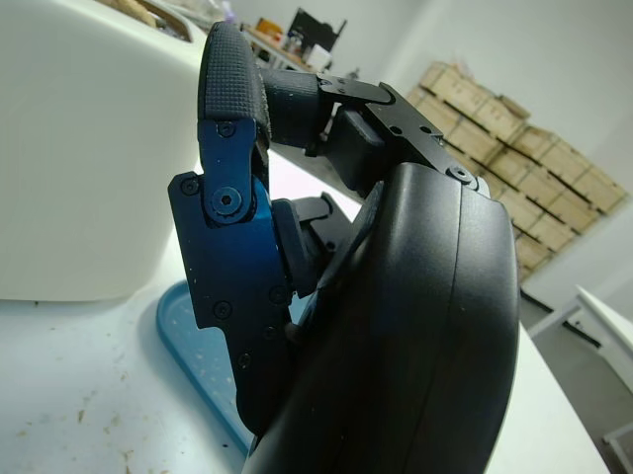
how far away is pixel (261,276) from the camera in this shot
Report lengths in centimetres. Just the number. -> 7.0
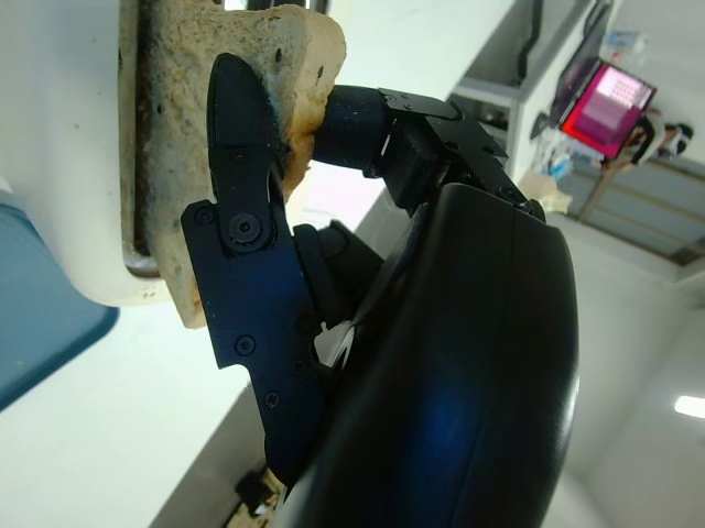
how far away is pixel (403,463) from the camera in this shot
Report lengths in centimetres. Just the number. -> 5.1
